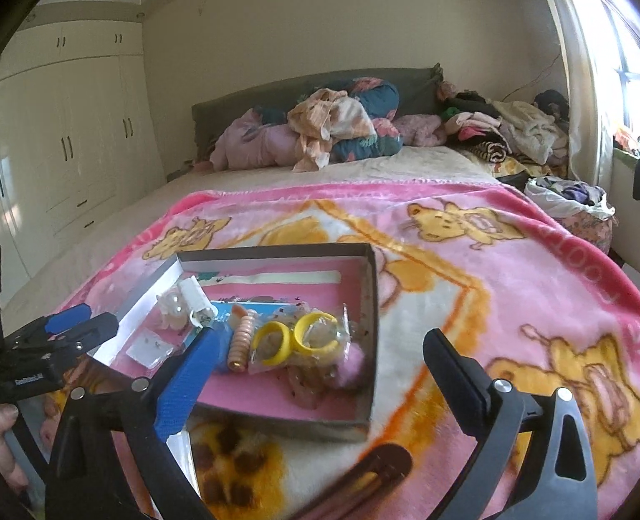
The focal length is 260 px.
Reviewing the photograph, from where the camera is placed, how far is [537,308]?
0.674 feet

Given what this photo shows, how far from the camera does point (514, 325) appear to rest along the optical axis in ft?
0.647

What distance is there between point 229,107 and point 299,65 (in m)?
0.699

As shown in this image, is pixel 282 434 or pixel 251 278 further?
pixel 251 278

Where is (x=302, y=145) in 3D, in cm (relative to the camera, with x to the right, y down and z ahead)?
(-7.9, -51.0, 106.5)

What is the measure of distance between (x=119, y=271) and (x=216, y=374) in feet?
1.300

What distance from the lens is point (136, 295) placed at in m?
0.278

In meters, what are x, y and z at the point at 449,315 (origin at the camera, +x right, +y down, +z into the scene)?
(0.131, 0.056, 0.231)

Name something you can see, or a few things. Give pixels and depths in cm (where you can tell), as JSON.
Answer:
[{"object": "shallow cardboard box", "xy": [372, 302]}, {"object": "wardrobe", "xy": [60, 144]}, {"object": "brown hair clip", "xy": [365, 478], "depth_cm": 11.2}]

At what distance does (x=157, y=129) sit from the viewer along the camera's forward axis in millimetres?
2185

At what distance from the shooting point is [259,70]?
1767 mm

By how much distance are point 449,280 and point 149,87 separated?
10.852 feet

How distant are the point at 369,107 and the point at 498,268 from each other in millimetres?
1105

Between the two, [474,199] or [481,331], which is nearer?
[481,331]

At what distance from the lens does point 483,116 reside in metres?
1.111

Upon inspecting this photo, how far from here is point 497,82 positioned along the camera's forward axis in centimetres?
135.8

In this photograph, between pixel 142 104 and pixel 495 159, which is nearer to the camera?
pixel 495 159

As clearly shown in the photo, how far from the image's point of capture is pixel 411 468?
0.347 ft
